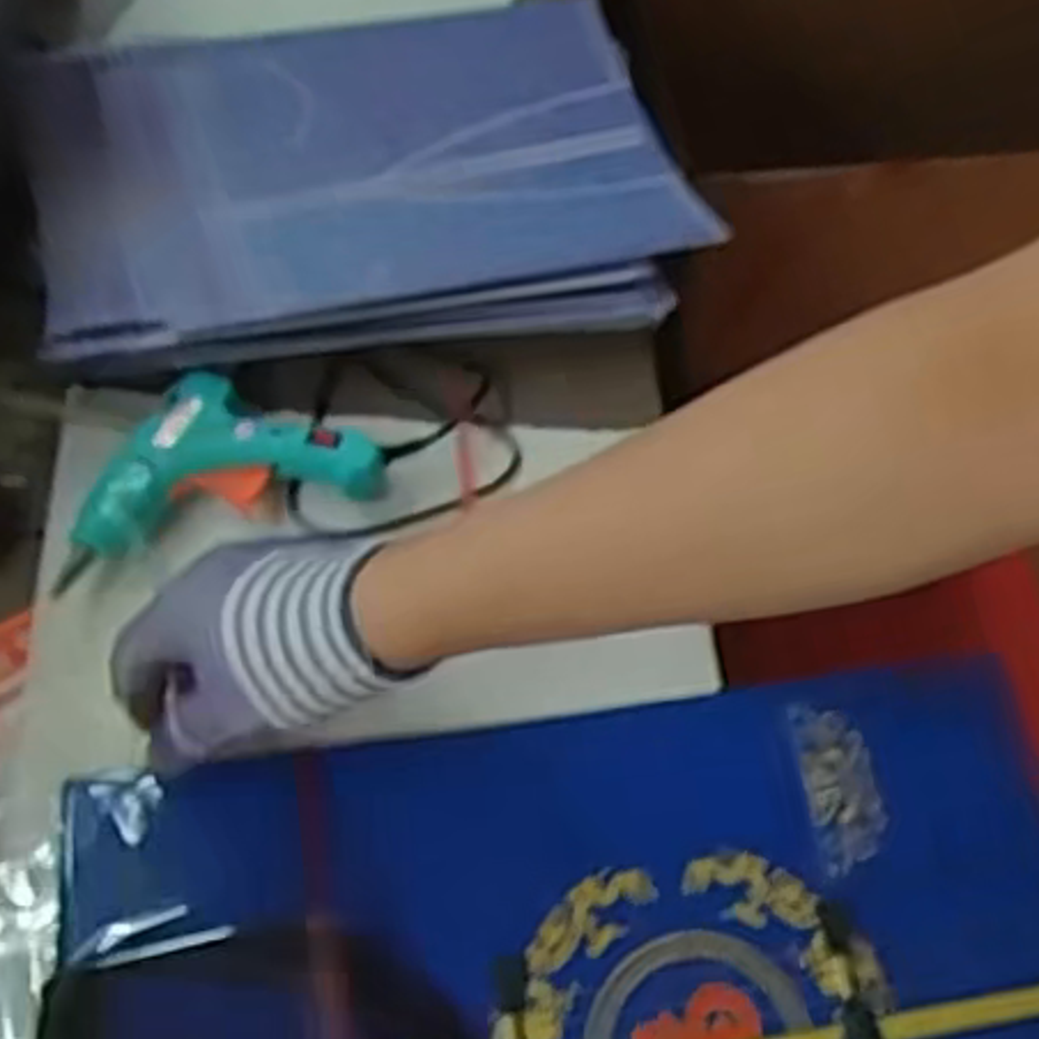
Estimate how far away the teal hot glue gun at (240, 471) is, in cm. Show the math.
Opposite edges: (55, 578), (387, 475)
Real size ≈ 15.7 cm
Size in the image = √((387 - 55)² + (578 - 475)²) = 348 px
Focal length ≈ 1320 px
Depth = focal length × real size / size in the image = 1320 × 15.7 / 348 = 59.6 cm
